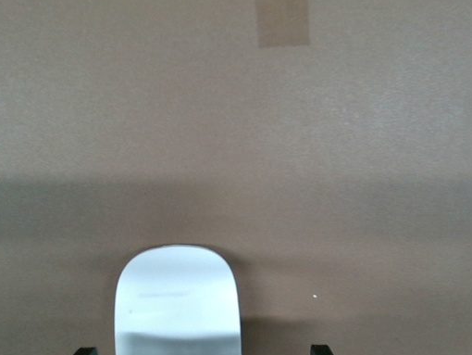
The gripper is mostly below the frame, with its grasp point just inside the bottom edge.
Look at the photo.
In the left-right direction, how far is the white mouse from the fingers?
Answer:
left by 1.3 cm
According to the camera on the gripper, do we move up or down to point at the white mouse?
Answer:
up
